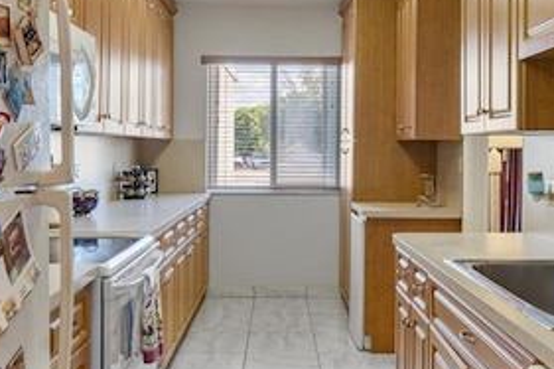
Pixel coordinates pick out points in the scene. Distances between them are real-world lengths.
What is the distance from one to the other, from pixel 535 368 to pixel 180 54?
174 inches

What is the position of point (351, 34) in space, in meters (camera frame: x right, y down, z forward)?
(0.57, -1.15, 4.40)

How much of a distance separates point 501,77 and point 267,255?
3.25 metres

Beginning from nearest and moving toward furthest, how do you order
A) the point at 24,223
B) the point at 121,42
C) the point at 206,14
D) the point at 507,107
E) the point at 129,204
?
the point at 24,223 → the point at 507,107 → the point at 121,42 → the point at 129,204 → the point at 206,14

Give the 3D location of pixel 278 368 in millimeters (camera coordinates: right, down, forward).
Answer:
(13, 1092, 3578)

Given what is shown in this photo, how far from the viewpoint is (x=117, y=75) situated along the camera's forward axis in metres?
3.35

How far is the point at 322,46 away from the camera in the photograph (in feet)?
16.8

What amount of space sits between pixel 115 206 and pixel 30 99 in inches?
117

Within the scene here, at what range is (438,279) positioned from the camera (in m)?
1.99

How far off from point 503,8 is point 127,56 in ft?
7.36

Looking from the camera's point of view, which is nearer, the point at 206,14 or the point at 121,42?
the point at 121,42

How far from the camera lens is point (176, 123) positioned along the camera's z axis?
5.18 meters

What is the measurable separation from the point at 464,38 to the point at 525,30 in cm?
63

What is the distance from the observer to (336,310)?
4.77m

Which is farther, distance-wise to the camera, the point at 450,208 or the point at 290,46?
the point at 290,46

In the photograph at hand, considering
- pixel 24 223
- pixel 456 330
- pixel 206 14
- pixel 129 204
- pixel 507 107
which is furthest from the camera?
pixel 206 14

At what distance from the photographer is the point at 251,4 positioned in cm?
503

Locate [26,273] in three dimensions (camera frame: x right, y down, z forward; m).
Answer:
(-0.44, 0.15, 1.04)

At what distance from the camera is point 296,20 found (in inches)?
201

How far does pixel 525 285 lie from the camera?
6.80 ft

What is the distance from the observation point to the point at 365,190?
4237 millimetres

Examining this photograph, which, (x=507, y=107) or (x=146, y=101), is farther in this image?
(x=146, y=101)

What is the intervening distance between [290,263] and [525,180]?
9.15ft
